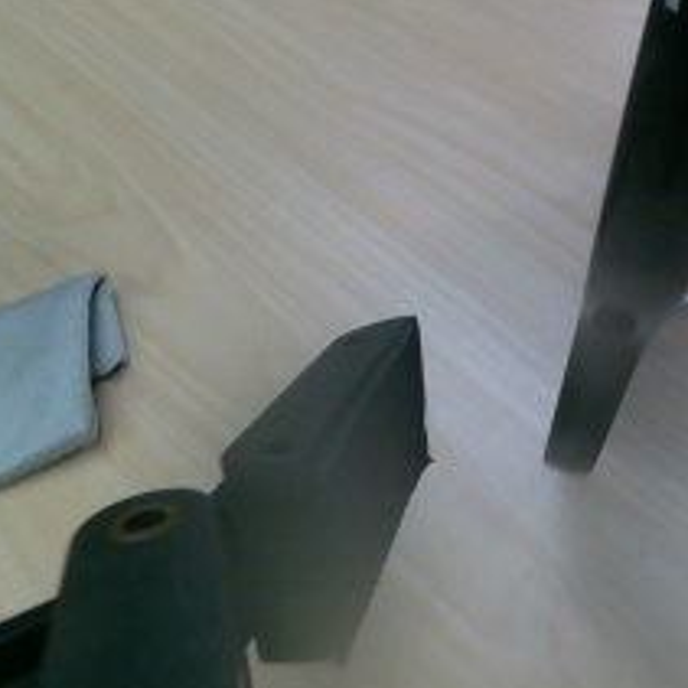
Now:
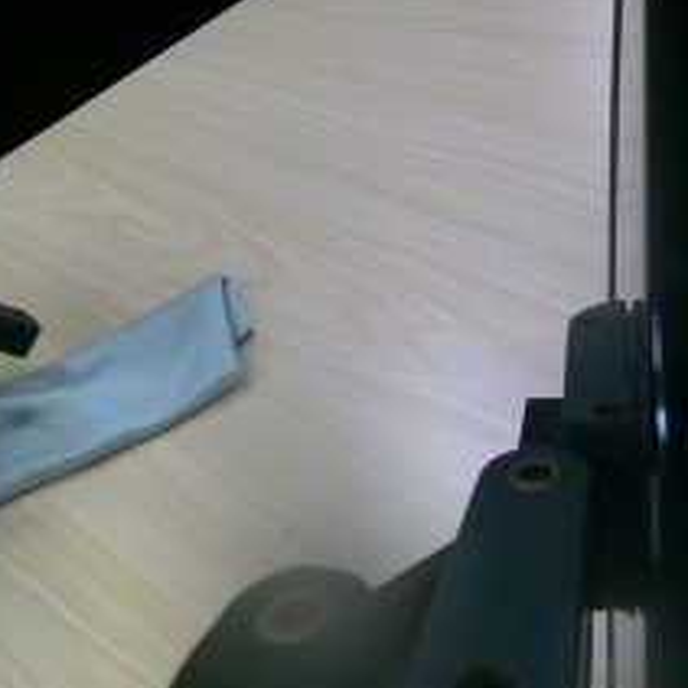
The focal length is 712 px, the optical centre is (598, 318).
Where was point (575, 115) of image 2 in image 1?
[596, 112]
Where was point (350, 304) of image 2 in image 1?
[256, 346]
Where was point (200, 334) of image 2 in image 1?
[50, 363]
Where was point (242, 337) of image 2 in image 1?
[108, 372]
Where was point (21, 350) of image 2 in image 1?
out of view
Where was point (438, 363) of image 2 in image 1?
hidden
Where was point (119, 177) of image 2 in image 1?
[3, 77]
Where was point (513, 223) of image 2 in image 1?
[487, 265]
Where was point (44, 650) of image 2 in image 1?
out of view
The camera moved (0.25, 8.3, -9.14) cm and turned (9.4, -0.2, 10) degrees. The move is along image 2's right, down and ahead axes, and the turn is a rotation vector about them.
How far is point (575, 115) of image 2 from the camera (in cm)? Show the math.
Match in image 1: (596, 112)
Lens distortion: small
Without the rotation = (596, 112) rotated by (-9.4, 0.2, -10) degrees = (574, 236)
Parallax in y = 236 − 115 = 121 px
Pixels from centre = 236 − 318 = -82 px
Depth = (focal length × move down − pixels from centre × move ahead) ÷ parallax = (712 × 8.3 − (-82) × (-9.14)) ÷ 121 = (5909.6 − 749.48) ÷ 121 = 5160.12 ÷ 121 = 42.6 cm
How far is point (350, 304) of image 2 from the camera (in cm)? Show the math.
Match in image 1: (256, 346)
Lens distortion: small
Without the rotation = (256, 346) rotated by (-9.4, 0.2, -10) degrees = (270, 525)
Parallax in y = 525 − 304 = 221 px
Pixels from centre = 525 − 318 = 207 px
Depth = (focal length × move down − pixels from centre × move ahead) ÷ parallax = (712 × 8.3 − 207 × (-9.14)) ÷ 221 = (5909.6 − (-1891.98)) ÷ 221 = 7801.58 ÷ 221 = 35.3 cm
